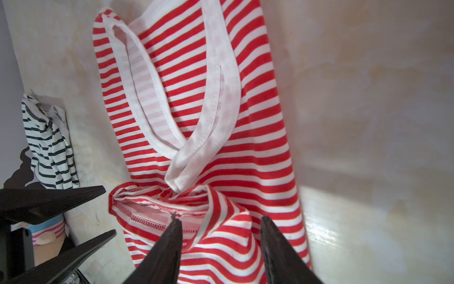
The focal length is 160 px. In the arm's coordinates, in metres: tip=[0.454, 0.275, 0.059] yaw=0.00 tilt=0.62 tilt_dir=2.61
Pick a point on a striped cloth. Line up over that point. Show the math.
Striped cloth: at (185, 64)
Where the gripper would land: (245, 194)
Offset right in the image ≈ -0.057 m
Offset up in the image ≈ 0.099 m
Image right, in the arm's axes = (cos(yaw), sin(yaw)) = (cos(0.00), sin(0.00)) = (1.000, 0.000)
Image up, in the arm's axes = (-sin(yaw), cos(yaw)) = (0.000, 1.000)
Move = offset right × image right + offset up × image up = -0.057 × (1.000, 0.000) + 0.099 × (0.000, 1.000) = (-0.057, 0.099) m
New position = tip + move = (0.454, 0.275) + (-0.057, 0.099) = (0.397, 0.374) m
Distance to move = √((-0.057)² + 0.099²) = 0.114 m
Lined up to begin with (within 0.02 m)? 0.114 ≥ 0.02, so no
